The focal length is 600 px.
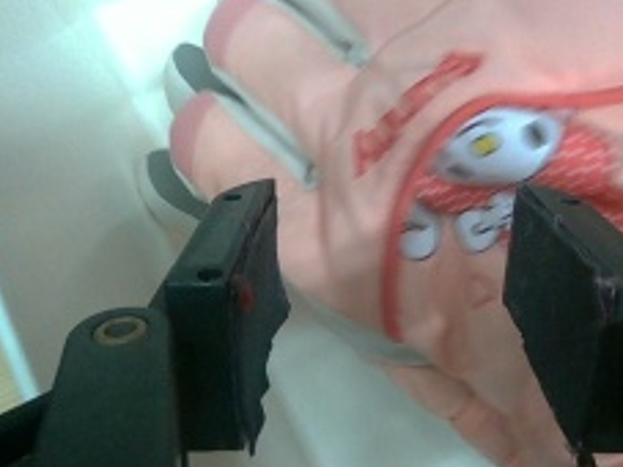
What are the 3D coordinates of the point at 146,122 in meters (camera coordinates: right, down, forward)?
(-0.064, -0.044, 0.235)

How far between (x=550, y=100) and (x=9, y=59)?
12.7 cm

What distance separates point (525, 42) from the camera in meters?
0.113

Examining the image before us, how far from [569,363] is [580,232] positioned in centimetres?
1.8

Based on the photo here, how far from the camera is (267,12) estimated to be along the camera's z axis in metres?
0.154

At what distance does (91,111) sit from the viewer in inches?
7.55

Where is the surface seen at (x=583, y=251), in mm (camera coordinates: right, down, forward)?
(35, 2, 75)

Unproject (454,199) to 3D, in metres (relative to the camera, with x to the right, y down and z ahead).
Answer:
(0.029, -0.007, 0.119)

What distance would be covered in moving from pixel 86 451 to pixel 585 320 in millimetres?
58

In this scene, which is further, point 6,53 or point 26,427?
point 6,53

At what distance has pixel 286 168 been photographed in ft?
0.453

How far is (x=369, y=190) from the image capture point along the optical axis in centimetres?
12.2

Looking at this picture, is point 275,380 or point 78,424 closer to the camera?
point 78,424

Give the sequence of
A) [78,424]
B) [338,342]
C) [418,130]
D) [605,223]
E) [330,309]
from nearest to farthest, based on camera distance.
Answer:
[78,424]
[605,223]
[418,130]
[330,309]
[338,342]

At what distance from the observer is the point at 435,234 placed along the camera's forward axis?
0.124 m

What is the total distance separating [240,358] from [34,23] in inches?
5.72

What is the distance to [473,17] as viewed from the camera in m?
0.117

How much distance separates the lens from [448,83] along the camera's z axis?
0.376 ft

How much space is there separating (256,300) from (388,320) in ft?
0.166

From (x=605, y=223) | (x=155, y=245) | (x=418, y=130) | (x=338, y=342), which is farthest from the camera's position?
(x=338, y=342)

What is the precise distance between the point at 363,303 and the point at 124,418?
8.0 cm

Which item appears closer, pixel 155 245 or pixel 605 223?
pixel 605 223

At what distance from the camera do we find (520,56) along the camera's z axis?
0.113m
